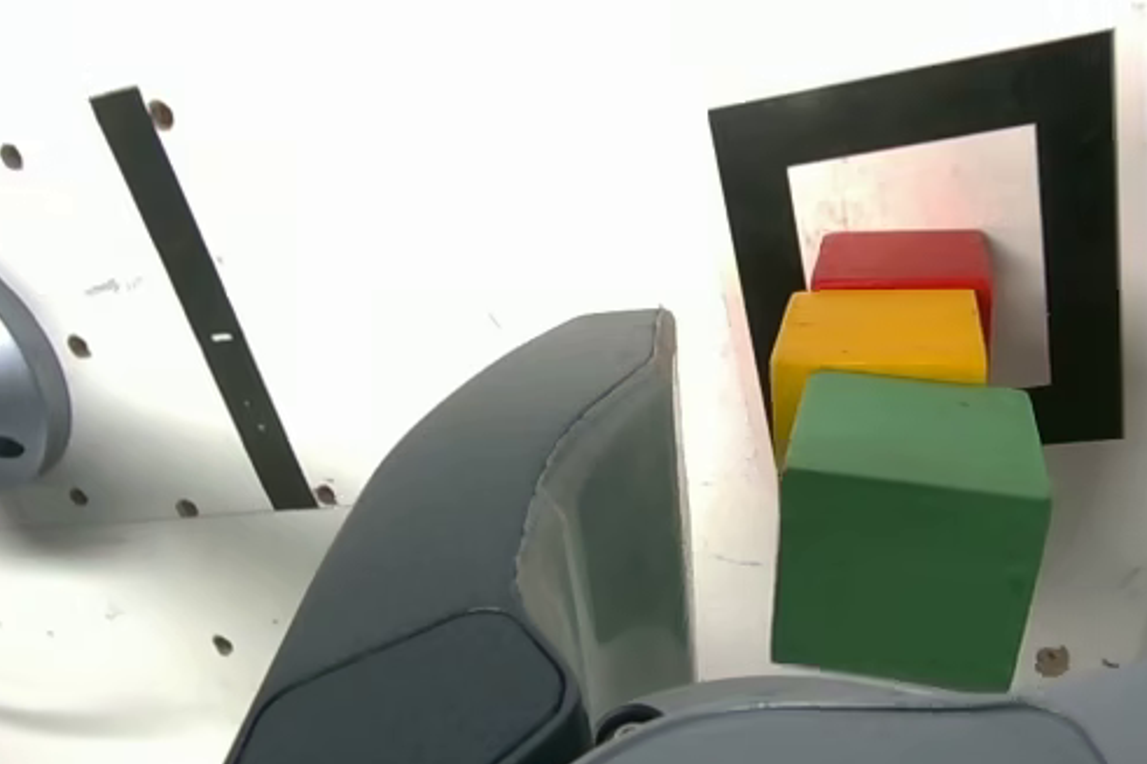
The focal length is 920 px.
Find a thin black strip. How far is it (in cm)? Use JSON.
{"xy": [122, 115], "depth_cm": 28.1}
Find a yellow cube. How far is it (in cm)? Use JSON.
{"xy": [907, 332], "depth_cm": 18.3}
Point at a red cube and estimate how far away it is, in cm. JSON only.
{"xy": [860, 260], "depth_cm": 21.9}
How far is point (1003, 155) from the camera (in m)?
0.226
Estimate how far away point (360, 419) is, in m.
0.309
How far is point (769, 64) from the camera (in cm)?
23.0
